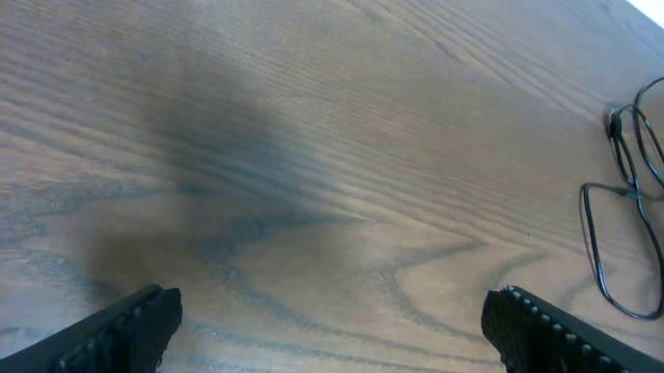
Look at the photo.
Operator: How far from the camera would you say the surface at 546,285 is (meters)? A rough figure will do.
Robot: Roughly 0.30 m from the viewpoint.
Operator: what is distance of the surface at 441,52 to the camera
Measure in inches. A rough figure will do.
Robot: The depth is 13 in.
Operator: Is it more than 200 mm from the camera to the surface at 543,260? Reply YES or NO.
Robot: YES
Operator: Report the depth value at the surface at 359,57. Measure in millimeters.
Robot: Its depth is about 275 mm.
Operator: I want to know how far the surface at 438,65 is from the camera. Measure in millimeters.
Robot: The camera is 318 mm from the surface at 438,65.
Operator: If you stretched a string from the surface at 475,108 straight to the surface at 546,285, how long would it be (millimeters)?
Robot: It's about 174 mm.
